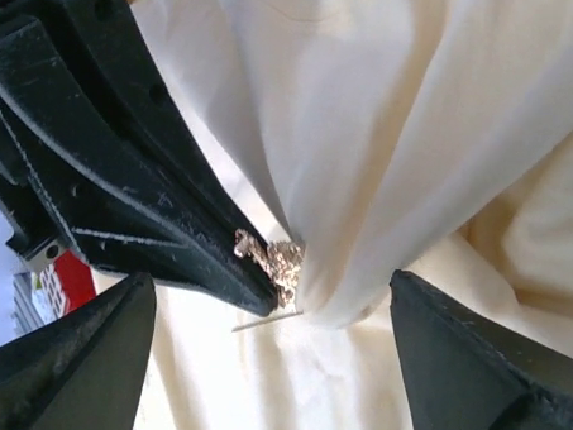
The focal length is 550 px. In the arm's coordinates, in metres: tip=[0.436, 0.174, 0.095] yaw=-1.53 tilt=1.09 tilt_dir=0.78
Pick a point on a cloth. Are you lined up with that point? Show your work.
Cloth: pixel (547, 129)
Where the gripper would land, going straight down: (357, 260)
Gap right in the image ≈ 0.036 m
Gap up in the image ≈ 0.040 m
Image right, in the arm's axes = (cos(yaw), sin(yaw)) = (cos(-1.53), sin(-1.53)) = (0.041, -0.999)
Image up, in the arm's axes = (-sin(yaw), cos(yaw)) = (0.999, 0.041)
Move = gap right × image right + gap up × image up = 0.036 × (0.041, -0.999) + 0.040 × (0.999, 0.041) = (0.041, -0.034) m
Target = tip + move = (0.436, 0.174) + (0.041, -0.034) = (0.477, 0.140) m
Length of the move = √(0.041² + (-0.034)²) = 0.053 m
Lined up (within 0.02 m)? 0.053 ≥ 0.02, so no
